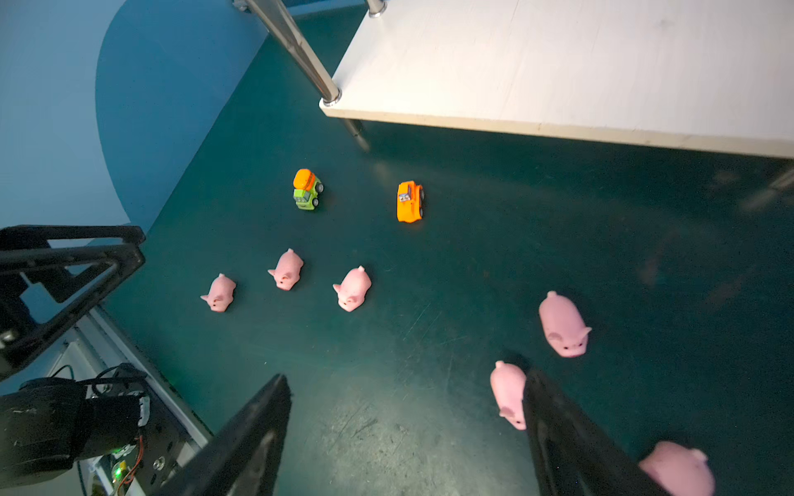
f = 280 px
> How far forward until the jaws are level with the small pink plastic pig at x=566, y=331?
107 mm
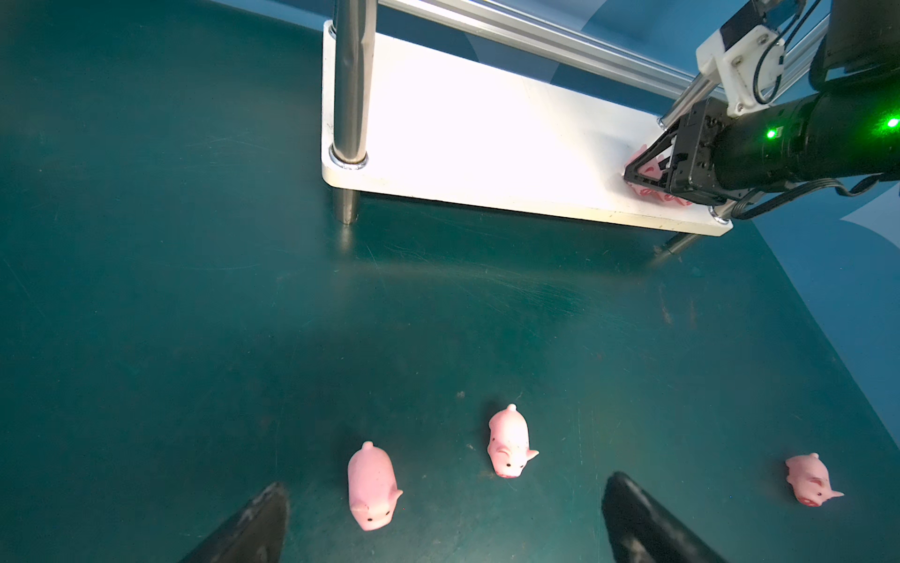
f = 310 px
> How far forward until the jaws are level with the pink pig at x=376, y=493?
68 mm
